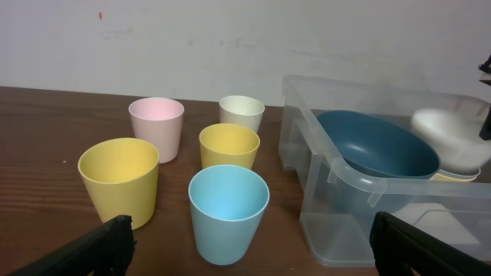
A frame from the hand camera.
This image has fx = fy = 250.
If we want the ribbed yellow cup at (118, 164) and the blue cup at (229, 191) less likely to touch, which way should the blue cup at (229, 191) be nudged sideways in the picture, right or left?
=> right
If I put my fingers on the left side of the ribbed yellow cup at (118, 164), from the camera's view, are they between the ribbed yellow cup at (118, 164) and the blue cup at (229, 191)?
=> no
